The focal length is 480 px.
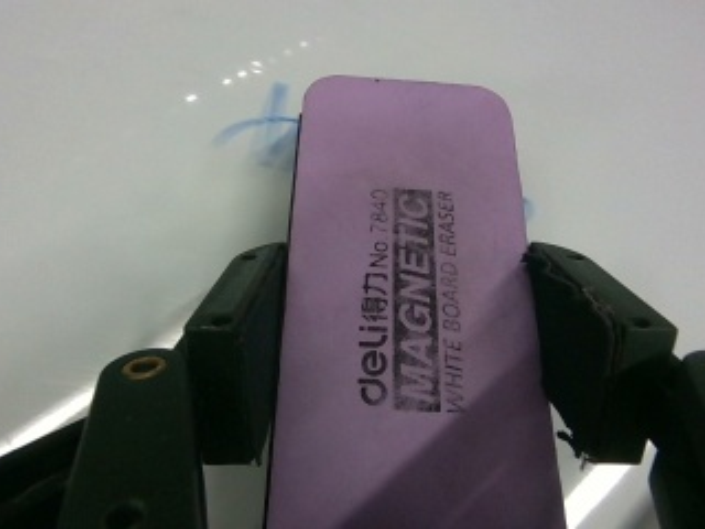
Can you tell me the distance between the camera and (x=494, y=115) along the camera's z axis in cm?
10.3

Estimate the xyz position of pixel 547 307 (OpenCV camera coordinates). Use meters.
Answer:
(0.034, 0.007, 0.082)

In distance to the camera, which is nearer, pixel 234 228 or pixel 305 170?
pixel 305 170

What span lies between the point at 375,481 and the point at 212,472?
4.6cm

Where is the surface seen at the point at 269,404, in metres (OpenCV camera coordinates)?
(-0.014, 0.023, 0.079)

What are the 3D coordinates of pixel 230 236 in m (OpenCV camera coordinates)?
(-0.033, -0.007, 0.129)

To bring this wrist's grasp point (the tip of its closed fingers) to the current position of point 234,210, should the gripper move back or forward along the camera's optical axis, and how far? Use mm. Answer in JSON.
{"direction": "forward", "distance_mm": 19}

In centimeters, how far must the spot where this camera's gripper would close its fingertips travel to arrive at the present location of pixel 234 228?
5.0

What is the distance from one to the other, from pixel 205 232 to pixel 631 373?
4.06 inches

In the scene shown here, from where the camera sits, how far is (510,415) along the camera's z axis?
0.257 feet

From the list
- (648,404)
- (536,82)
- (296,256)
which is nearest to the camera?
(648,404)

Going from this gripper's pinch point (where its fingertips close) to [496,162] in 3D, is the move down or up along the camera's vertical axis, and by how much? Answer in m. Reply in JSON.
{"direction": "up", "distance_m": 0.029}

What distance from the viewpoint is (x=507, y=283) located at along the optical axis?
8.7cm

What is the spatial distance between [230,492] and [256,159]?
87 millimetres

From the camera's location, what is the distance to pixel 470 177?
3.77 inches

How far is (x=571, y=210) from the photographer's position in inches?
5.51

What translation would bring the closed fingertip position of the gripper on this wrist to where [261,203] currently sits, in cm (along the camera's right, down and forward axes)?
(-3.7, -2.4, 2.0)

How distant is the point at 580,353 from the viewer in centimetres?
7.2

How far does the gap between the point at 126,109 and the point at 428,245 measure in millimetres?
107

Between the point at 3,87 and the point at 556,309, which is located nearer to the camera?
the point at 556,309

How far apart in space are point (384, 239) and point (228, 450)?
4.4 cm

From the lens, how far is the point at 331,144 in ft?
0.319

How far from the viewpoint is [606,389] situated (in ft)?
0.218

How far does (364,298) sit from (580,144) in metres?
0.106

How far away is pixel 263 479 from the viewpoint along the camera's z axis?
104mm

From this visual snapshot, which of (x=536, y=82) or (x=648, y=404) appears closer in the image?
(x=648, y=404)

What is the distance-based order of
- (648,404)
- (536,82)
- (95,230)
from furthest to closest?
(536,82) → (95,230) → (648,404)
